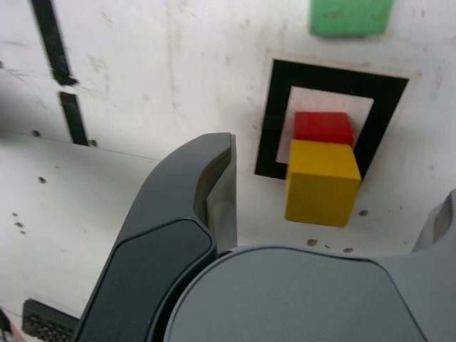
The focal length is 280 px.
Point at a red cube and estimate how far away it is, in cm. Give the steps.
Pixel: (324, 129)
Edge pixels: (294, 122), (353, 130)
Size in pixels = √((353 − 294)² + (130 − 122)²) = 60 px
Real size ≈ 4.1 cm
Depth = focal length × real size / size in pixels = 280 × 4.1 / 60 = 19.1 cm
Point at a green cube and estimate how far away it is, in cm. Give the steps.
Pixel: (349, 16)
Edge pixels: (309, 18), (389, 18)
Size in pixels = 389 − 309 = 80 px
Real size ≈ 4.1 cm
Depth = focal length × real size / size in pixels = 280 × 4.1 / 80 = 14.3 cm
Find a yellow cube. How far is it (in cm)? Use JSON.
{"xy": [321, 182], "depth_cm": 16.2}
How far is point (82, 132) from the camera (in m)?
0.276
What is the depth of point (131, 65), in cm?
22.7
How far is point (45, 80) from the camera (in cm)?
24.9
